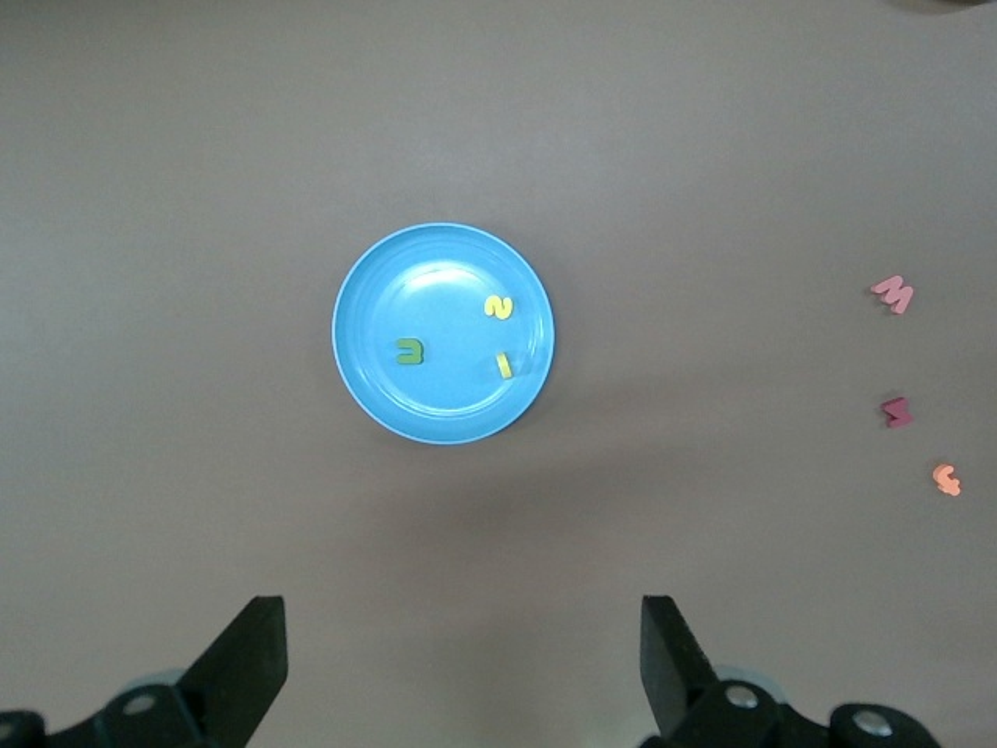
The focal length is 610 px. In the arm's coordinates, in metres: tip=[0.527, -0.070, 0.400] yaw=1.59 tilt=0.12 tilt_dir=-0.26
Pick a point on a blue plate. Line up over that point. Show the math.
Blue plate: at (441, 315)
Where the gripper would land: (507, 359)
Gap right in the image ≈ -0.059 m
Gap up in the image ≈ 0.040 m
Image right, in the arm's axes = (cos(yaw), sin(yaw)) = (cos(1.59), sin(1.59)) = (-0.019, 1.000)
Image up, in the arm's axes = (-sin(yaw), cos(yaw)) = (-1.000, -0.019)
Move = gap right × image right + gap up × image up = -0.059 × (-0.019, 1.000) + 0.040 × (-1.000, -0.019) = (-0.039, -0.060) m
New position = tip + move = (0.527, -0.070) + (-0.039, -0.060) = (0.488, -0.130) m
Length of the move = √((-0.039)² + (-0.060)²) = 0.072 m
Lined up already (within 0.02 m)? 0.072 ≥ 0.02, so no
